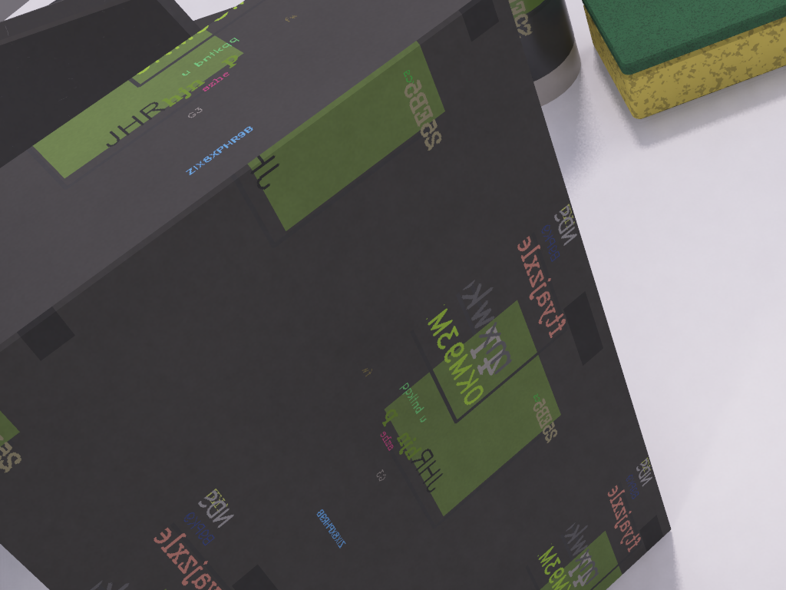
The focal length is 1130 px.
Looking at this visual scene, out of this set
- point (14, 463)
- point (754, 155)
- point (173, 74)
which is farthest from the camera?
point (754, 155)

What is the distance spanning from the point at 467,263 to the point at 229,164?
67 millimetres

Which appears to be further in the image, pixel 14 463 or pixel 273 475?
pixel 273 475

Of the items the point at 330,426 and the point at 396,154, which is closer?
the point at 396,154

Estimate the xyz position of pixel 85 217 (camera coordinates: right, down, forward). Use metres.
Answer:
(-0.060, -0.015, 0.220)

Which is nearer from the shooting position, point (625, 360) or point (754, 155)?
point (625, 360)

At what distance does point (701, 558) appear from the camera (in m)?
0.36

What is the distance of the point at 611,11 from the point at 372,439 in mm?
322

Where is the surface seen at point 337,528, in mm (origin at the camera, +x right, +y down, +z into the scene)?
(-13, 56, 274)

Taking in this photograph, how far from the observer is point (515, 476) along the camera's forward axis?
30.6 centimetres

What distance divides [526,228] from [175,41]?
5.99 inches

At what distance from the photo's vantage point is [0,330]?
0.20 m

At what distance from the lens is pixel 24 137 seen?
398 millimetres

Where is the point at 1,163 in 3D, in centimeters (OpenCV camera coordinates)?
(-14.2, -4.8, 41.2)

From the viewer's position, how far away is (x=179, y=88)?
24.2 centimetres

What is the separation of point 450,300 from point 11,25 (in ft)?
0.57

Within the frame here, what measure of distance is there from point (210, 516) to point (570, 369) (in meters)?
0.10

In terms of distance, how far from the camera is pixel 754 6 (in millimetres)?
489

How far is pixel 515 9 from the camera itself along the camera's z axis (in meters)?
0.51

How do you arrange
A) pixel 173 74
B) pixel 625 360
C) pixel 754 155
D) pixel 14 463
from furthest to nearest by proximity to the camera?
pixel 754 155
pixel 625 360
pixel 173 74
pixel 14 463

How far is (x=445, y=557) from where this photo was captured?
304 millimetres

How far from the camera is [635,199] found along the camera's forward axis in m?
0.48
